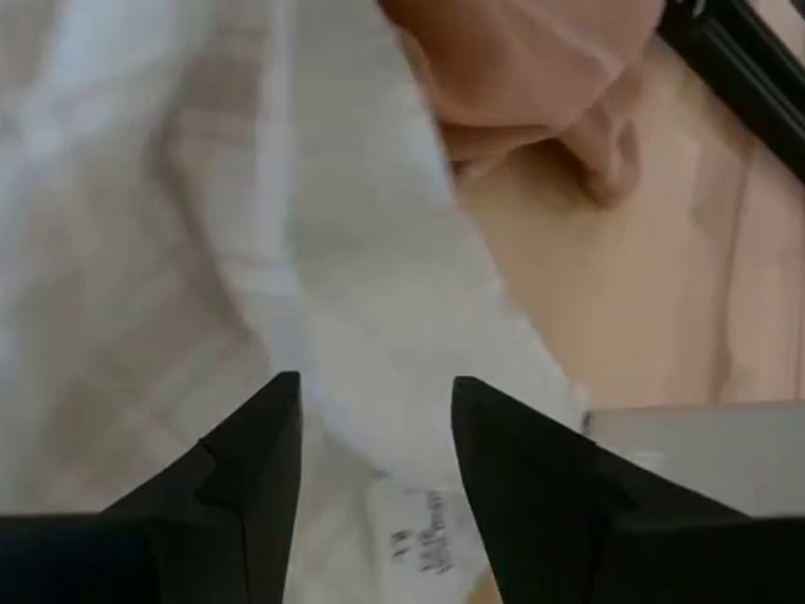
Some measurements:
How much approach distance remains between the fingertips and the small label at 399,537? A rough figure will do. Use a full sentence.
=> Looking down the gripper's axis, the fingertips are behind the small label at 399,537 by 0.06 metres.
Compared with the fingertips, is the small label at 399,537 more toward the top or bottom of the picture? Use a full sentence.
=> The small label at 399,537 is closer to the bottom edge than the fingertips.
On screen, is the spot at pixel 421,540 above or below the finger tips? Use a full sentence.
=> The spot at pixel 421,540 appears below the finger tips in the photo.
